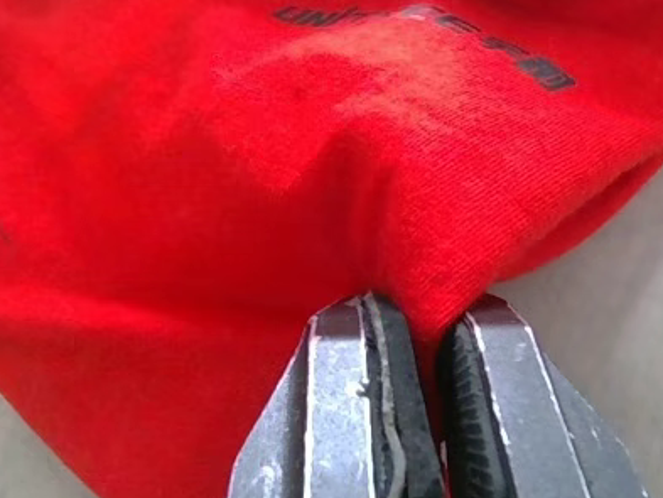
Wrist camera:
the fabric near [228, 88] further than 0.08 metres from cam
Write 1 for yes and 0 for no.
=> 1
